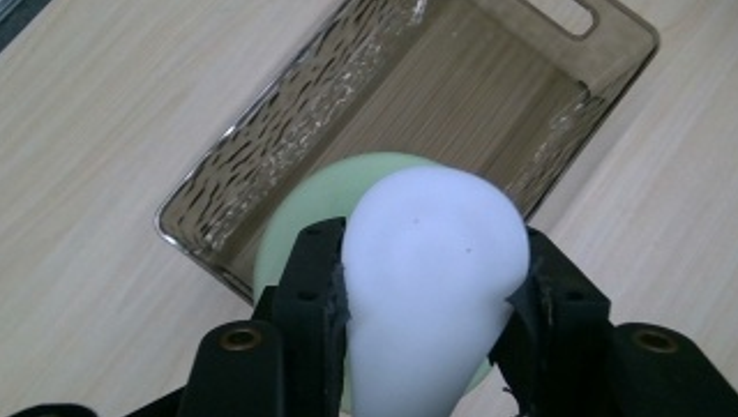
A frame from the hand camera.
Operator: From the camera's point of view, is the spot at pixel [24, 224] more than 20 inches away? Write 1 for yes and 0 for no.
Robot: 0
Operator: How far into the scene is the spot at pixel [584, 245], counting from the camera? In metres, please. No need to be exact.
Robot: 0.34 metres
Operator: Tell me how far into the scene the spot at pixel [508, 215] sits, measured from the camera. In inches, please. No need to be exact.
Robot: 4 inches
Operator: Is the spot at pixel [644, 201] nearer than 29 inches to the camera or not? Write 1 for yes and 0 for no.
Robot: 1
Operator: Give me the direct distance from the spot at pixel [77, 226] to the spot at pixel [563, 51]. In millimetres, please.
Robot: 346 millimetres
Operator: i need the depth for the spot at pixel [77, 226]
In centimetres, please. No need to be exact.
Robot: 33 centimetres
